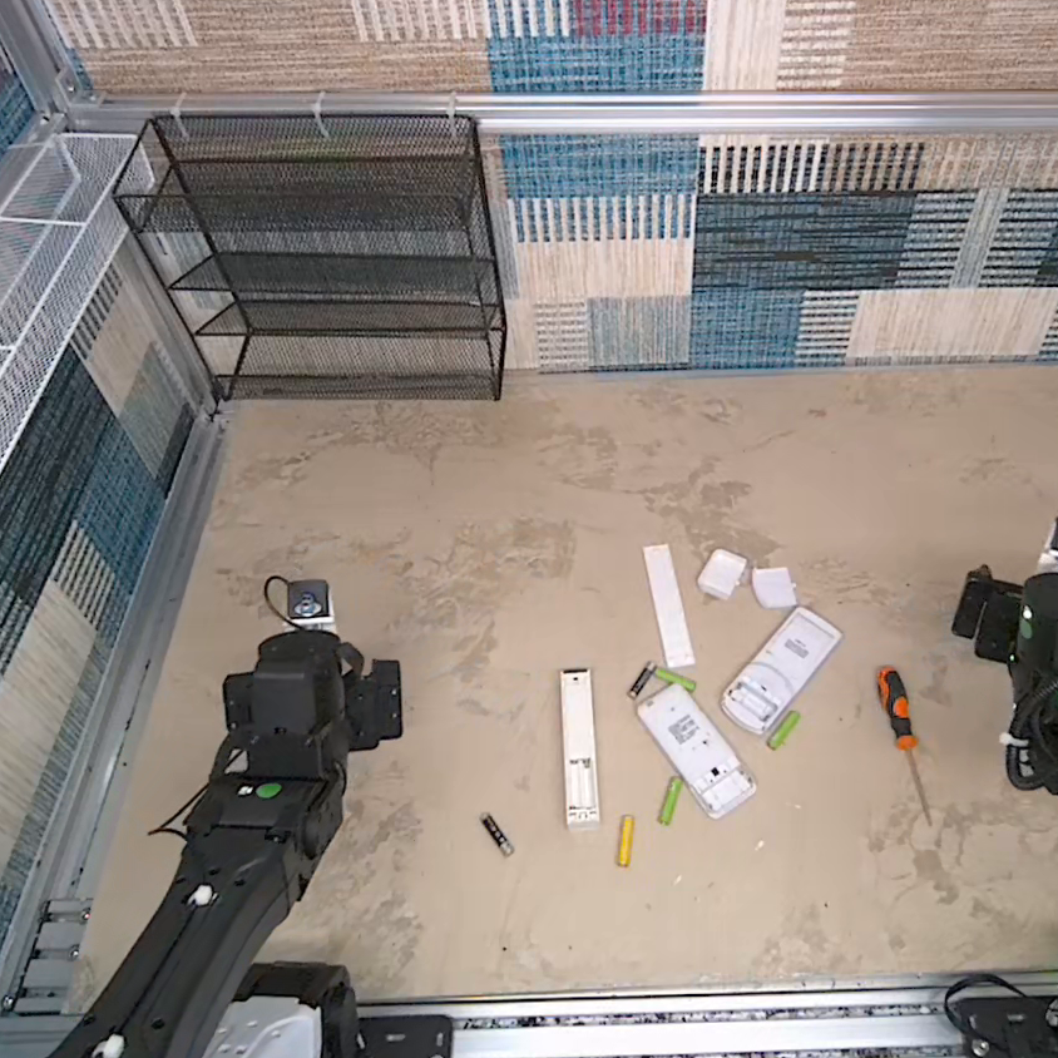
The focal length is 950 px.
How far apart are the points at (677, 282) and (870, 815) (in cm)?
65.2
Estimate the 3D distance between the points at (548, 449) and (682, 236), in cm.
30.2
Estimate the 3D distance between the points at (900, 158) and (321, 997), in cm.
96.5
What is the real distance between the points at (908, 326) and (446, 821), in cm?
82.8
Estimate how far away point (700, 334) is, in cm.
124.2
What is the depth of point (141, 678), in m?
0.995
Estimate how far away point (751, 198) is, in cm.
109.4
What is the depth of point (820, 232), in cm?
112.9
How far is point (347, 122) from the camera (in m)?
0.948
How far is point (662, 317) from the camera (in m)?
1.218
